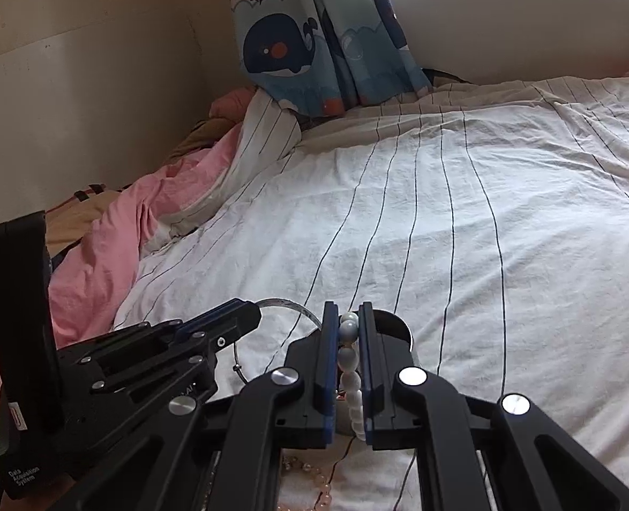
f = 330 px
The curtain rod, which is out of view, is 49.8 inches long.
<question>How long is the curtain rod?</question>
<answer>The curtain rod is 49.8 inches long.</answer>
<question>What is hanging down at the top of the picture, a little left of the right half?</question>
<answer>It is a piece of fabric with a cartoon whale on it.</answer>
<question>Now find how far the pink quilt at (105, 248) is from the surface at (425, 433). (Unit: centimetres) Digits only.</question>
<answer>55.1</answer>
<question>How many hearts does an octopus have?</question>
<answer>Three hearts</answer>
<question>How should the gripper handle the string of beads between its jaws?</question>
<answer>Grip it gently and lift it slowly so that the string doesn't snap or snag.</answer>
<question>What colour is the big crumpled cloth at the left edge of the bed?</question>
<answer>The crumpled cloth is pink.</answer>
